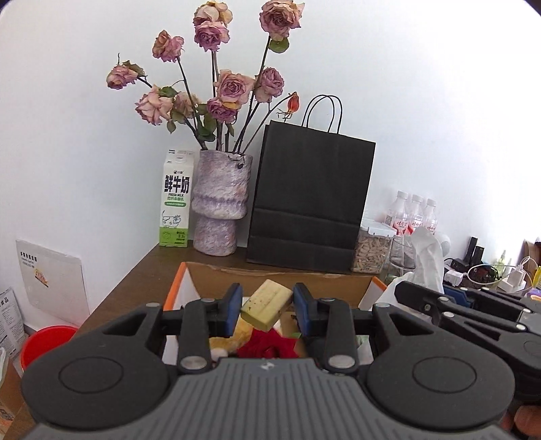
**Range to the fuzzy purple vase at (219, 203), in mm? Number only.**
542

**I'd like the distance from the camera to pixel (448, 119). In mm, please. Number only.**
617

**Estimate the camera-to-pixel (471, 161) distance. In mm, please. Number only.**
654

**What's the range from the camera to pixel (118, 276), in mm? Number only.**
714

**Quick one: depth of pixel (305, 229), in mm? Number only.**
576

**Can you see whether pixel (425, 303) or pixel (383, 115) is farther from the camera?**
pixel (383, 115)

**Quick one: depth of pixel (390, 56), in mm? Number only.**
566

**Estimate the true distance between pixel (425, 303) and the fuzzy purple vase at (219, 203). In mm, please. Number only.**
464

